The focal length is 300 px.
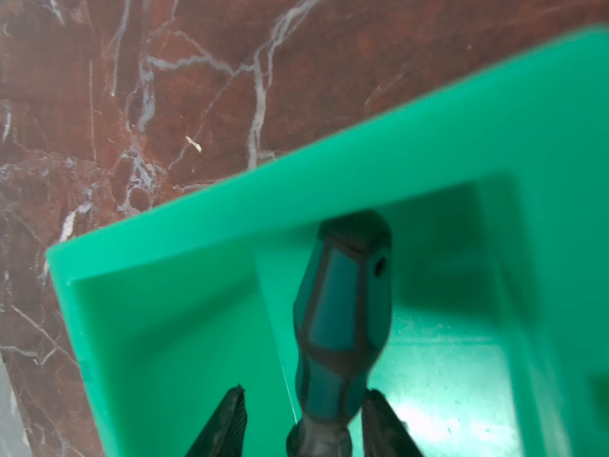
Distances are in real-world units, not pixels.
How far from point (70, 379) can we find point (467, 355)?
1.115 ft

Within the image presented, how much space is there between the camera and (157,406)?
0.376ft

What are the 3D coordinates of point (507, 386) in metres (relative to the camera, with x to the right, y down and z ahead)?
(0.071, 0.052, 0.105)

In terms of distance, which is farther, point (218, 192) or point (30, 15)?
point (30, 15)

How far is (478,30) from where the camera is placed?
0.09 meters

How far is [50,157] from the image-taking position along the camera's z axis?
225 mm

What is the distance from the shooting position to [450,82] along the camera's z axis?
99 millimetres

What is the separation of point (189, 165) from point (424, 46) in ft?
0.40

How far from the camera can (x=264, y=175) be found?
0.06 metres

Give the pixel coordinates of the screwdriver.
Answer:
[344, 324]

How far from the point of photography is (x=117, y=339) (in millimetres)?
109

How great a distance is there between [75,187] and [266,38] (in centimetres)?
18.3

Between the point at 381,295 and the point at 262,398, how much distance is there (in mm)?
93

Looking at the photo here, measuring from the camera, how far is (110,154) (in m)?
0.19

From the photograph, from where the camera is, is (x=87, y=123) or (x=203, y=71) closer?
(x=203, y=71)

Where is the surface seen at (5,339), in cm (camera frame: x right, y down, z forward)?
(-35.2, 12.2, 34.1)

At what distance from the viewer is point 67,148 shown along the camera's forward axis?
21.2 cm

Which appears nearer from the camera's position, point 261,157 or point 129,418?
point 129,418
